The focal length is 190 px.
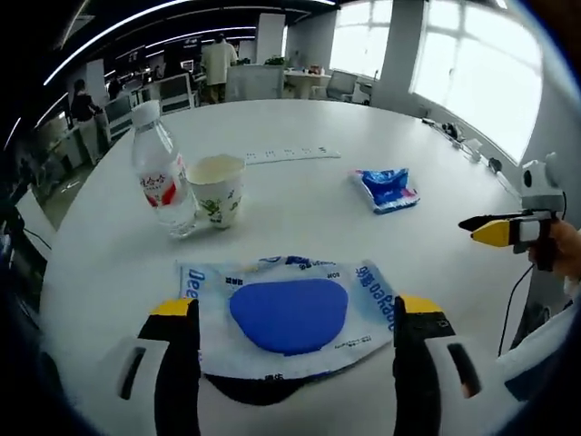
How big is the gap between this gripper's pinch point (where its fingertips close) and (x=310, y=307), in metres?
0.049

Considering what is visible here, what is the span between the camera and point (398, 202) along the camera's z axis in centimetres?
32.0

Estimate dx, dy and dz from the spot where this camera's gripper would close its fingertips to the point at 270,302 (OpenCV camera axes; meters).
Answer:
(-0.020, 0.026, 0.034)

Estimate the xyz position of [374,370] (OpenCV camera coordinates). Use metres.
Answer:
(0.080, 0.158, 0.136)

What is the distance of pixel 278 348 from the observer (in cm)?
12.4

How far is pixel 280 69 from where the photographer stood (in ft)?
3.800

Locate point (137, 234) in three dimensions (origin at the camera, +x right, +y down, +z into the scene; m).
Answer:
(-0.245, 0.029, 0.218)

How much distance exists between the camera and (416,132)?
75.2 centimetres

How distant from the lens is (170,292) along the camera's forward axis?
173 mm

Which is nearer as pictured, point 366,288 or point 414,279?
point 366,288

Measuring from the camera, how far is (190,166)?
209 mm

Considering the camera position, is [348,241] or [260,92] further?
[260,92]

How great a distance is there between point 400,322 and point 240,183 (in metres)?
0.209

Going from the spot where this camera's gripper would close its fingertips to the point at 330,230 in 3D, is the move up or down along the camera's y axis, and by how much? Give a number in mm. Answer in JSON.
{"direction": "up", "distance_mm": 31}

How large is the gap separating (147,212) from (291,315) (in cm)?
28.3

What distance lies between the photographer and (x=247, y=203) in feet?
0.942

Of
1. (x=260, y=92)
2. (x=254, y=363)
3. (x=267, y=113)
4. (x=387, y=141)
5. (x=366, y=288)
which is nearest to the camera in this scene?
(x=254, y=363)

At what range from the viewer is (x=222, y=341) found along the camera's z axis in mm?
123

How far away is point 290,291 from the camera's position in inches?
6.73

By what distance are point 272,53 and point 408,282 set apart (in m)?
5.886

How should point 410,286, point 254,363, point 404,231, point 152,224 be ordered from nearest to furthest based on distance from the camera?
point 254,363 < point 410,286 < point 152,224 < point 404,231

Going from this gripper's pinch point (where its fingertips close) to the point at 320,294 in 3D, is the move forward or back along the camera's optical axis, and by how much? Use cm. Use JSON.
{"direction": "forward", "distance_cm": 4.8}

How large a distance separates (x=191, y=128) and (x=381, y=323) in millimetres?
669

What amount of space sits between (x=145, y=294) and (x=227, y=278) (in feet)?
0.399

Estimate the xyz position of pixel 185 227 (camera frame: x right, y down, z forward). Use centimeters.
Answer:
(-14.5, 1.5, 22.1)

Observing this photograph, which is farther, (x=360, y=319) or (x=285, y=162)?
(x=285, y=162)

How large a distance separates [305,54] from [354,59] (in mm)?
2260
